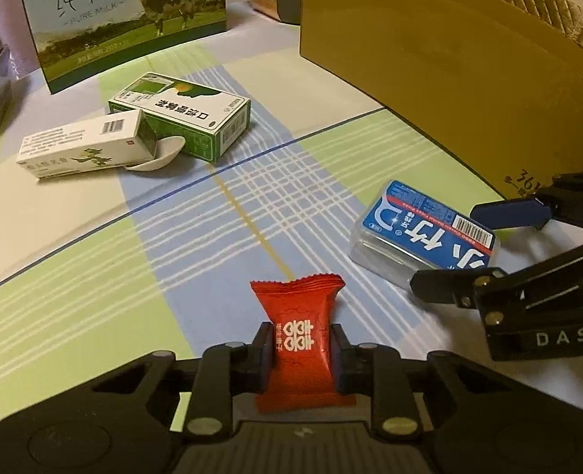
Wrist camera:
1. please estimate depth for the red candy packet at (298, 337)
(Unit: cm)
13.5 cm
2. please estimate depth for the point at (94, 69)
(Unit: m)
0.349 m
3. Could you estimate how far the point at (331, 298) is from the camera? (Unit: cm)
14.4 cm
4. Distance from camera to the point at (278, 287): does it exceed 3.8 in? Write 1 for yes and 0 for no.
1
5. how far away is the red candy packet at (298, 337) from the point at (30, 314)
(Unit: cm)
18.1 cm
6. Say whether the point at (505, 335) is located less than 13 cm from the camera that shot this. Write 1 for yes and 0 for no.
1
